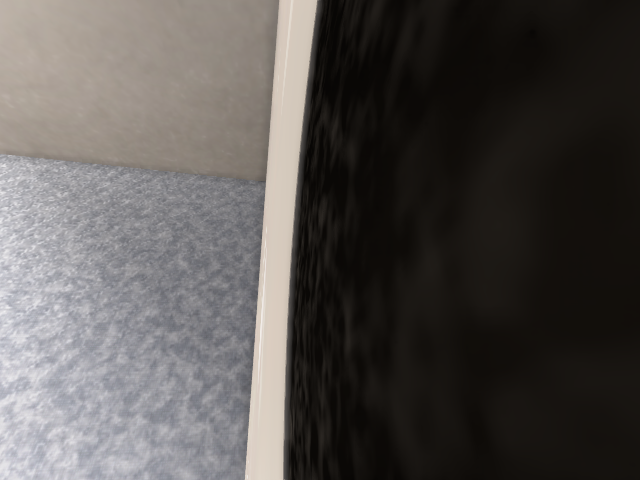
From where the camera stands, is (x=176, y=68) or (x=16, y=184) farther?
(x=16, y=184)

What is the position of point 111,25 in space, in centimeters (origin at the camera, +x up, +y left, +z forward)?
(70.5, 68.6, 101.7)

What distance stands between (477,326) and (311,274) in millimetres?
383

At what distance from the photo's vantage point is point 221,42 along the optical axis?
1.074 meters

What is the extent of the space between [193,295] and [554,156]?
1.323 meters

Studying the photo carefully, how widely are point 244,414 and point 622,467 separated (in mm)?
1185

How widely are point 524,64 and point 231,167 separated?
1578mm

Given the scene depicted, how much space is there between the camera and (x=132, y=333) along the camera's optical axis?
1134 millimetres

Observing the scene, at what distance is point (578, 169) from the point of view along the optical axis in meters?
0.083

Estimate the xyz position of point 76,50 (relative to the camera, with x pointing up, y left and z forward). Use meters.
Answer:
(0.659, 0.847, 1.076)

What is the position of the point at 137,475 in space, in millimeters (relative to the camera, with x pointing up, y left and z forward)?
(-707, 548, 928)

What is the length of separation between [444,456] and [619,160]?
0.411 ft

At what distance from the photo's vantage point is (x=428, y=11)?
172 millimetres

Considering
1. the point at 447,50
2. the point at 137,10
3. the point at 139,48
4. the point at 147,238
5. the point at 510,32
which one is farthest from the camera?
the point at 147,238

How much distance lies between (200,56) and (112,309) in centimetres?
98.7

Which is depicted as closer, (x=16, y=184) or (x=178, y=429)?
(x=178, y=429)

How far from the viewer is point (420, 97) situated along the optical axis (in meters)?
0.174

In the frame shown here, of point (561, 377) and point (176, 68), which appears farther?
point (176, 68)

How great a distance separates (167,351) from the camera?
1.124 m

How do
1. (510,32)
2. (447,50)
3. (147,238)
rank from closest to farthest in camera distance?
1. (510,32)
2. (447,50)
3. (147,238)

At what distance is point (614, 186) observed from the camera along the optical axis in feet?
0.243

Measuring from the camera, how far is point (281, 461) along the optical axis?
1.7cm

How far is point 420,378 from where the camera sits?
0.502 ft
